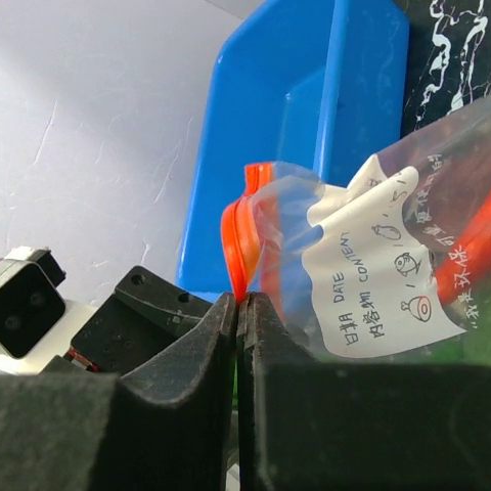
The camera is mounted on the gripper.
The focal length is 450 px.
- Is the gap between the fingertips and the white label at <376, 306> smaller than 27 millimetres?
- no
